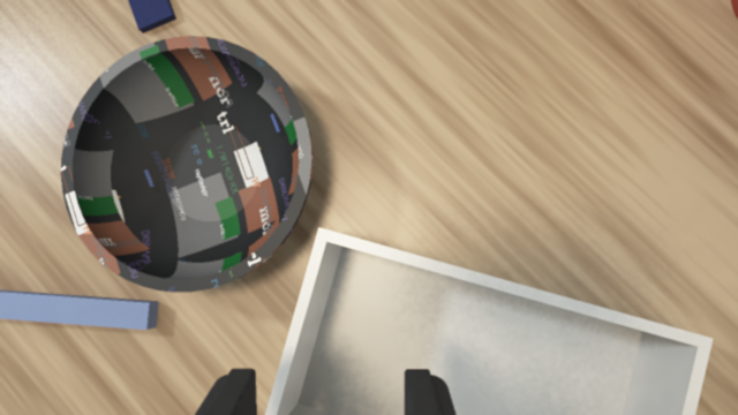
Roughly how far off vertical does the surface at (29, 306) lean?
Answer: 90 degrees
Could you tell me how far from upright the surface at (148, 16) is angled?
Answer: 90 degrees
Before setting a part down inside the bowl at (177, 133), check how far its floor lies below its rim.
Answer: 2.5 cm
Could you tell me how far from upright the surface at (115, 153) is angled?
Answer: 45 degrees
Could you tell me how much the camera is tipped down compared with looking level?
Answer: 83 degrees
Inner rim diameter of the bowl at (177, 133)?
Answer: 8.0 cm
